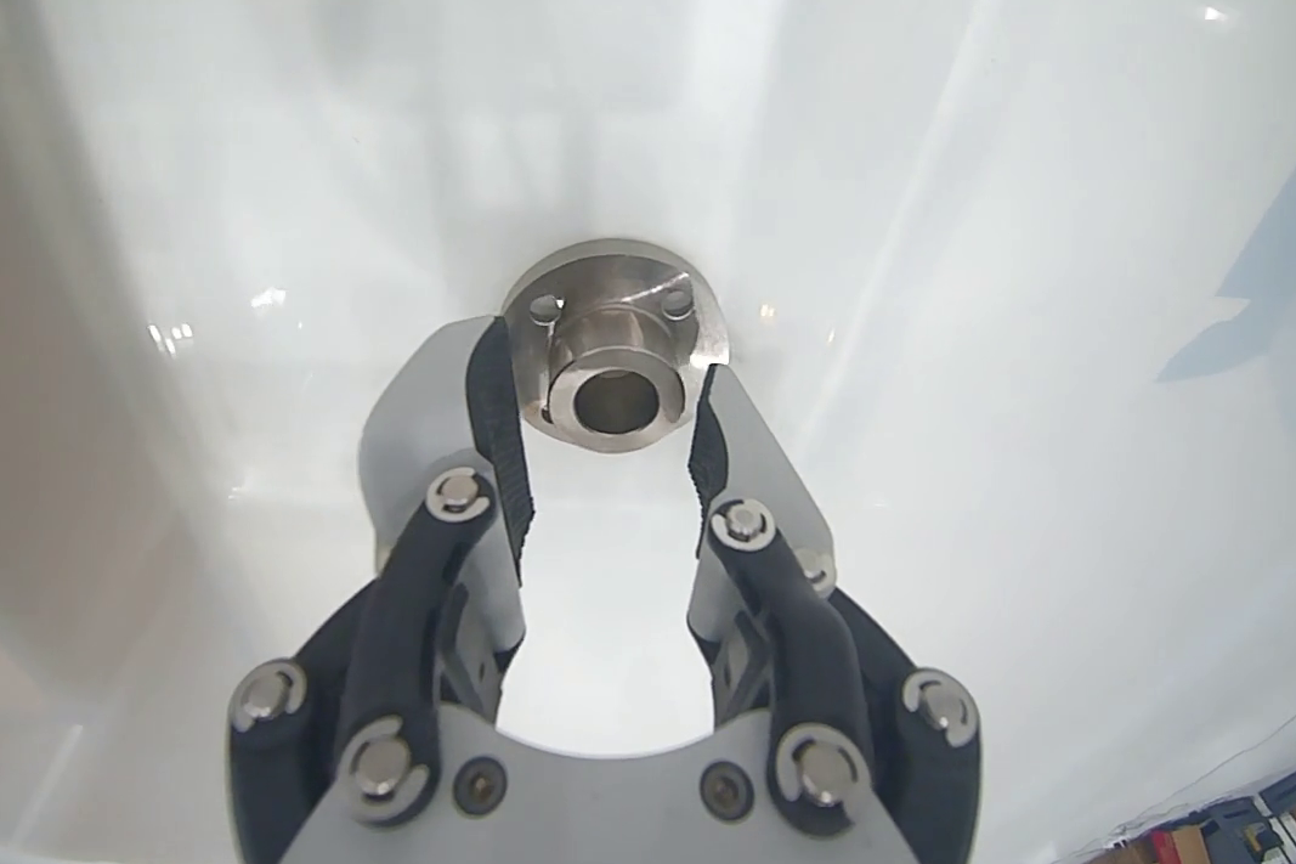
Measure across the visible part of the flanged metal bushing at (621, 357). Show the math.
True span ≈ 4.8 cm
Endpoints: (602, 240), (636, 449)
Span in pixels = √((636 − 602)² + (449 − 240)²) = 212 px
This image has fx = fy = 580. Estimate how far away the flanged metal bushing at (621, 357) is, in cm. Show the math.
Distance = focal length × true span / span in pixels = 580 × 4.8 / 212 = 13.1 cm
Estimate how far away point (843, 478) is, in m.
0.183
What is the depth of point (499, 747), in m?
0.061
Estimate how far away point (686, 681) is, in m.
0.258
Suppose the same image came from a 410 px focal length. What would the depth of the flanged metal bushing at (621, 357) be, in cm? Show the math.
Distance = focal length × true span / span in pixels = 410 × 4.8 / 212 = 9.3 cm
